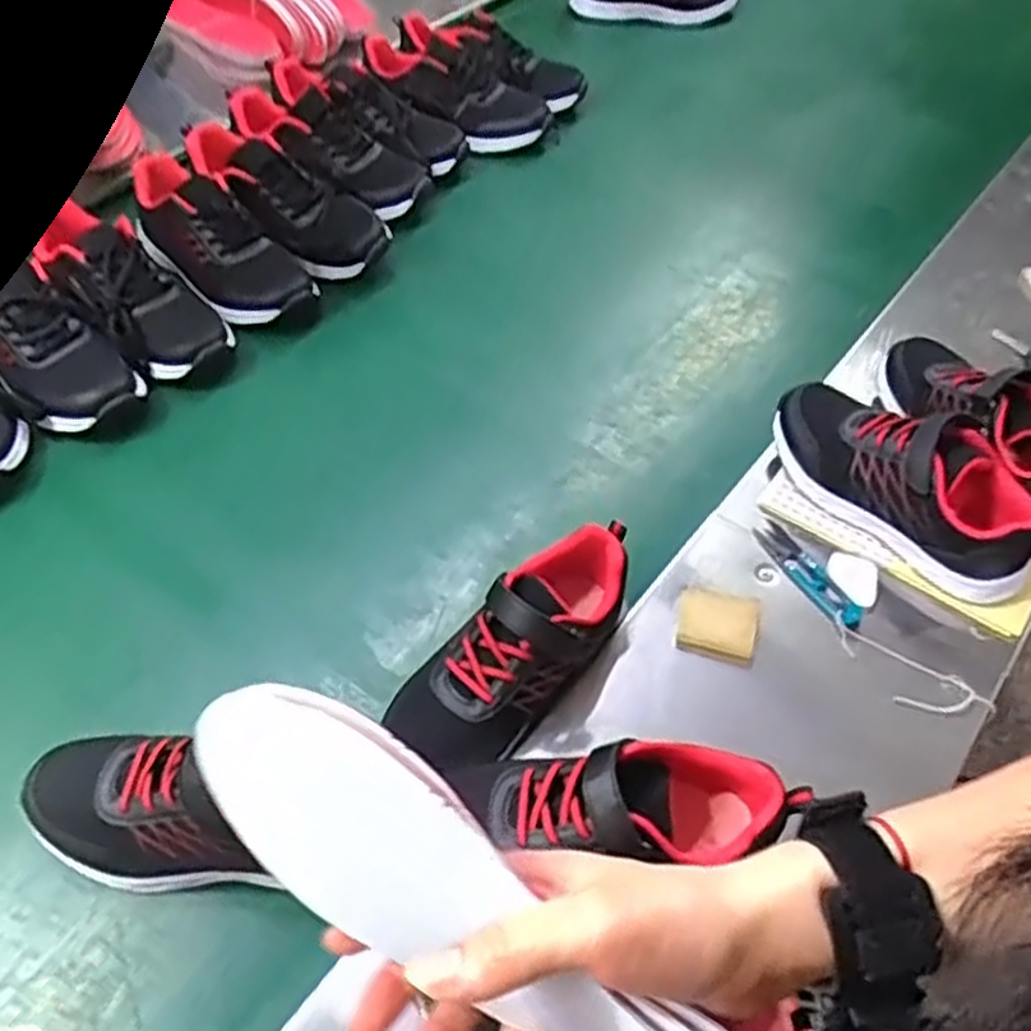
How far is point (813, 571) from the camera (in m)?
0.690
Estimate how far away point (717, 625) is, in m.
0.654
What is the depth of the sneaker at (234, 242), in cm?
92.1
